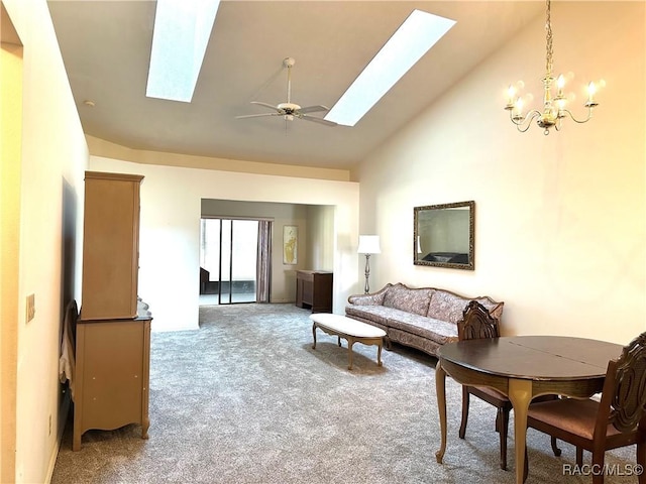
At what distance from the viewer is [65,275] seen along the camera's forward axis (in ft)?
9.71

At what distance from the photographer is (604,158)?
12.3ft

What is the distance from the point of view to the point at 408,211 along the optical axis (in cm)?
648

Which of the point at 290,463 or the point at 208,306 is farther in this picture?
the point at 208,306

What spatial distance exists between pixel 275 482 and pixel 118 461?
3.38 ft

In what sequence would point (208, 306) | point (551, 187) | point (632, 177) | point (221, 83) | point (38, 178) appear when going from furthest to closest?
point (208, 306) > point (221, 83) > point (551, 187) > point (632, 177) > point (38, 178)

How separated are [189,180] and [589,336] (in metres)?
5.76

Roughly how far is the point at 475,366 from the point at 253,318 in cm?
585

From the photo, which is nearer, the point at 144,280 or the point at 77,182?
the point at 77,182

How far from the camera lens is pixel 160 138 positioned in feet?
20.7

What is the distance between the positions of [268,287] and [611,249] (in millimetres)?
7100

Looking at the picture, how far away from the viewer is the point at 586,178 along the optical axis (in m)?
3.88

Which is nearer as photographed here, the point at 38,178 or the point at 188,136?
the point at 38,178

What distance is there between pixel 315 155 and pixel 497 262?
3.83m

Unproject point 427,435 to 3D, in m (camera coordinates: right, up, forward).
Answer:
(0.76, -1.41, 2.95)

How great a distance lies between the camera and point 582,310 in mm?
3900

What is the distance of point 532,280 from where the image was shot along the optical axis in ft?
14.6

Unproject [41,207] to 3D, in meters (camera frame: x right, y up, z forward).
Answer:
(-1.42, 0.18, 2.05)

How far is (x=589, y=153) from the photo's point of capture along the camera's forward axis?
3.85 metres

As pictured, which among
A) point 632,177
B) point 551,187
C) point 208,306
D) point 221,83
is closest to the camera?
point 632,177

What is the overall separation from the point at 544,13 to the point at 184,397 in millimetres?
5262

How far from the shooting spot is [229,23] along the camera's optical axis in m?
4.09

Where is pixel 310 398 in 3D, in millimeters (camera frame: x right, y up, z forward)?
(-113, -1407, 3641)
